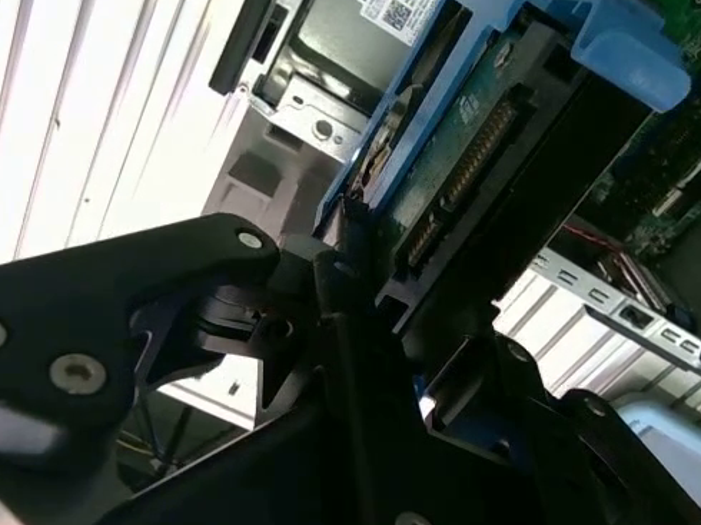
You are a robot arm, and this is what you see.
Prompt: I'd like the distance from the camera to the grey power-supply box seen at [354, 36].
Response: Approximately 26.8 cm.

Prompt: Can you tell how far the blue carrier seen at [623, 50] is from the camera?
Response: Roughly 9.6 cm from the viewpoint.

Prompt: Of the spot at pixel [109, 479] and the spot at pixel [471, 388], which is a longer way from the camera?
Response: That's the spot at pixel [471, 388].

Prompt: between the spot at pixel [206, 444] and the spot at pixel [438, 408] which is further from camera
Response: It's the spot at pixel [206, 444].

